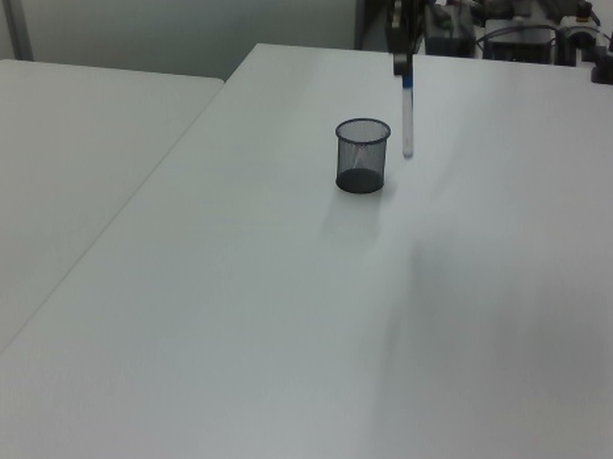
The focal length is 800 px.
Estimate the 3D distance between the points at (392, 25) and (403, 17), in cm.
2.7
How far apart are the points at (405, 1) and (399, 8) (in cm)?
1.1
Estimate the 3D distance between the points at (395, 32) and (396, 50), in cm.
4.2
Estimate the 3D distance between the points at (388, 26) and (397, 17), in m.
0.017
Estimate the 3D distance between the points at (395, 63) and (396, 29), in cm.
8.6
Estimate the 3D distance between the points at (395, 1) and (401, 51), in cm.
6.7
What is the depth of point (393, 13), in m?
1.016
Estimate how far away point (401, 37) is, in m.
1.020
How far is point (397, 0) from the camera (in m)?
1.012
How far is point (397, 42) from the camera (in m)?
1.032
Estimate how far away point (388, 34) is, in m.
1.020
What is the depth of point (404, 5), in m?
1.011
